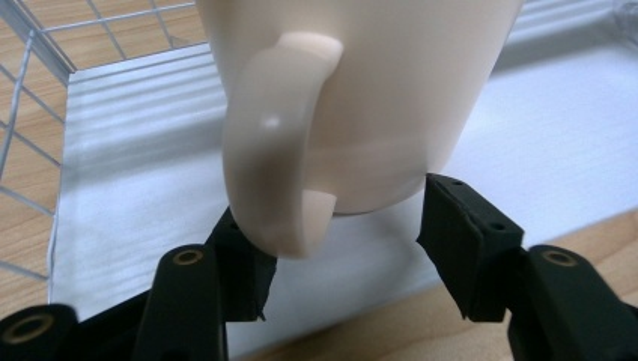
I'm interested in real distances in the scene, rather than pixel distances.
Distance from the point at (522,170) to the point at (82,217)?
approximately 17.3 cm
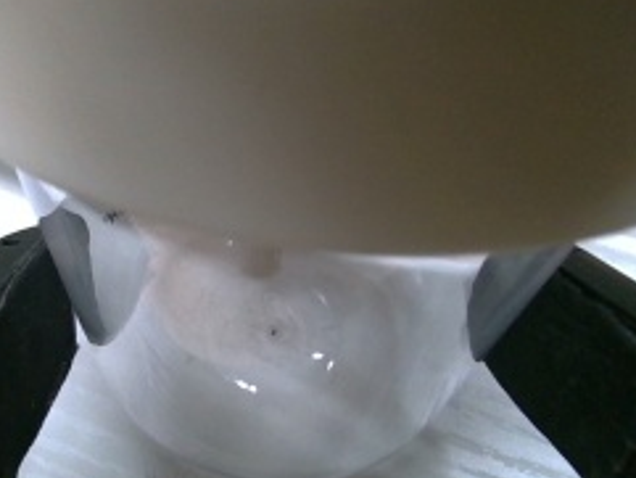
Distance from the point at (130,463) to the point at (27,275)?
approximately 4.9 cm
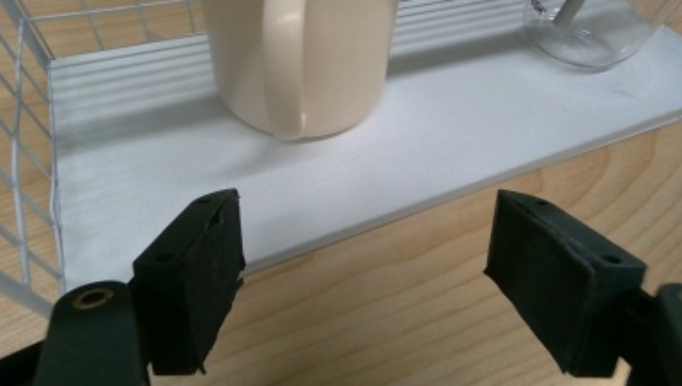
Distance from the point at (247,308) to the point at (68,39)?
approximately 21.0 cm
